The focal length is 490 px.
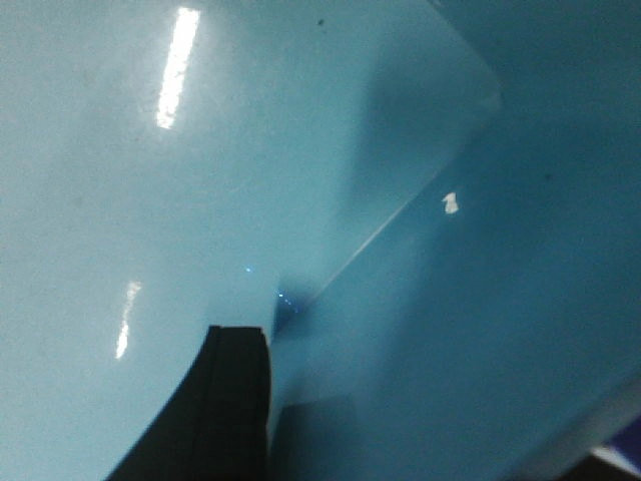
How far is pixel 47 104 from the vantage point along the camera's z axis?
0.126m

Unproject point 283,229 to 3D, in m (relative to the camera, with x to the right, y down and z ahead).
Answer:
(-0.009, 0.002, 0.130)

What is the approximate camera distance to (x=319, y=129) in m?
0.123

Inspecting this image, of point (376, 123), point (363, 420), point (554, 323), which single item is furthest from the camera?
point (376, 123)

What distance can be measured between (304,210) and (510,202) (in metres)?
0.059

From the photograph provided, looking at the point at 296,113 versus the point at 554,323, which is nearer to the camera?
the point at 554,323

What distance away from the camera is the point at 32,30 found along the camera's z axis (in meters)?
0.121

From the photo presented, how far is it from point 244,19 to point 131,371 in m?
0.100

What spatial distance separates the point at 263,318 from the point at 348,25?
78 millimetres

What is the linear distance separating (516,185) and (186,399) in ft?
0.210

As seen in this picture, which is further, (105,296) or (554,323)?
(105,296)

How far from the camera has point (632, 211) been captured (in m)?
0.054

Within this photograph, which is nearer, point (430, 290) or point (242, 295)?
point (430, 290)

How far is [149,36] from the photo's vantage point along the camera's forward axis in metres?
0.121

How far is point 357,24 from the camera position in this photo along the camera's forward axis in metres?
0.116

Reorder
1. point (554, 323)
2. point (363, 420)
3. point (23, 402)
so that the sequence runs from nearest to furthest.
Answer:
point (554, 323)
point (363, 420)
point (23, 402)

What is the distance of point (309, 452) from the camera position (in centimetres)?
8.5

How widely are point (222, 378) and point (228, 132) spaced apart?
0.064 meters

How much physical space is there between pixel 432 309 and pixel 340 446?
2.6cm

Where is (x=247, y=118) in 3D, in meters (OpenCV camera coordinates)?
(-0.018, -0.026, 0.124)

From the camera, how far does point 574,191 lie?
2.58 inches

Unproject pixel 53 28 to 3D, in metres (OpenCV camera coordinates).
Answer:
(-0.064, -0.047, 0.121)

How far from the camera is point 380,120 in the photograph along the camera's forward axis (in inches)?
4.75
